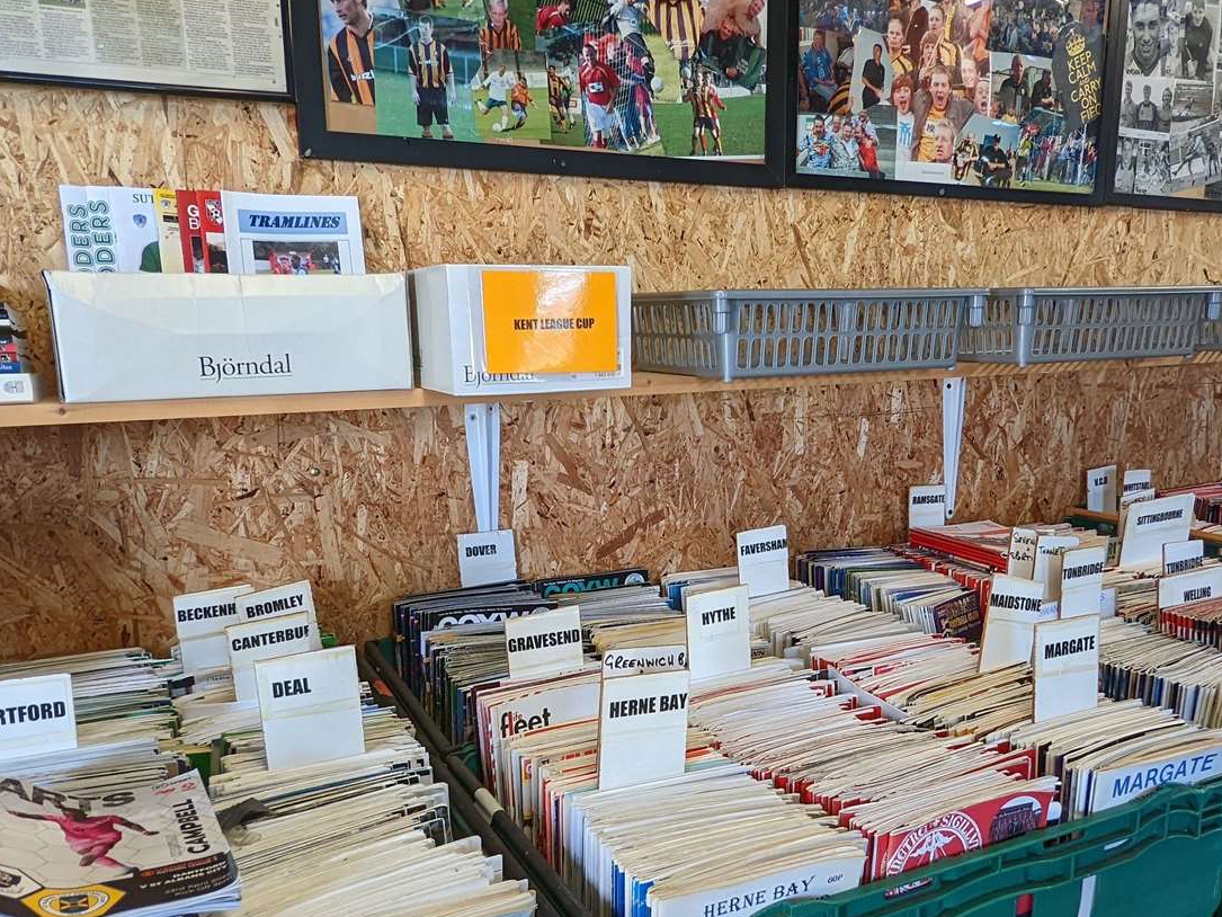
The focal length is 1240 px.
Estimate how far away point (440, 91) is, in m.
1.42
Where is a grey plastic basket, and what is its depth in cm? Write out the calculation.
Pixel: (799, 329)
Edge pixels: (634, 334), (966, 325)
Size in pixels = √((966 - 634)² + (334 - 325)²) = 332 px
True size ≈ 36.8 cm
Depth = focal length · true size / size in pixels = 1240 · 36.8 / 332 = 137.4 cm
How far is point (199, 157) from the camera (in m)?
1.33
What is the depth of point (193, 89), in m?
1.30
